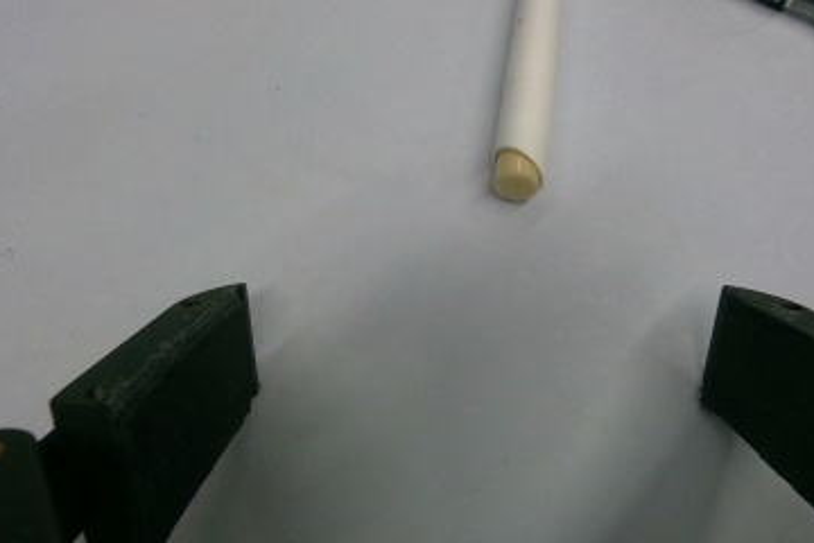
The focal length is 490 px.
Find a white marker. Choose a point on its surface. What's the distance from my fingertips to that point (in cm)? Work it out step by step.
Where the fingertips would meet: pixel (478, 304), depth ~ 11.4 cm
White marker: pixel (527, 96), depth ~ 12.4 cm
Forward = object depth - fingertip depth = 12.4 - 11.4 = 1.0 cm
Right of the fingertips ~ 1.4 cm
Down from the fingertips ~ -5.2 cm
Total distance = sqrt(forward**2 + right**2 + down**2) = sqrt(1.0**2 + 1.4**2 + (-5.2)**2) = 5.5 cm
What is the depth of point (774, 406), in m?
0.073
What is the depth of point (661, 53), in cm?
14.2
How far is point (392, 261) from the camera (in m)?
0.114
